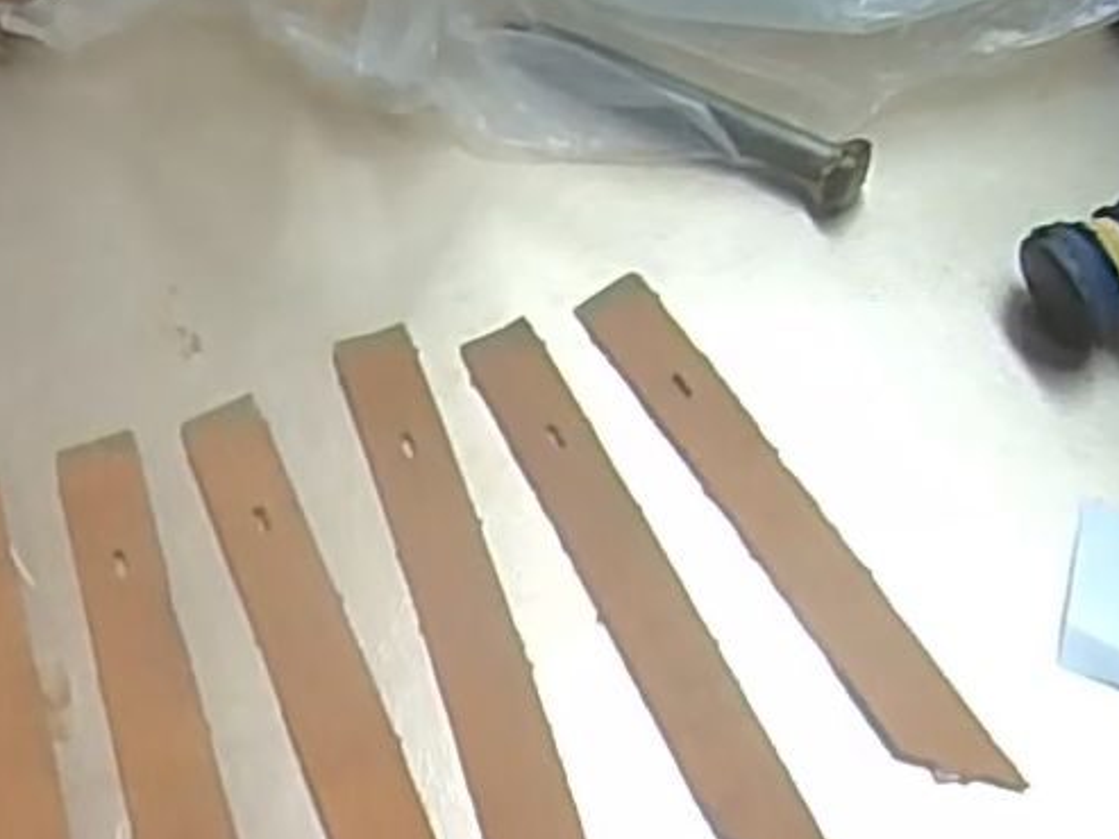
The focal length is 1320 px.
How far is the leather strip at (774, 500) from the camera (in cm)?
25.8
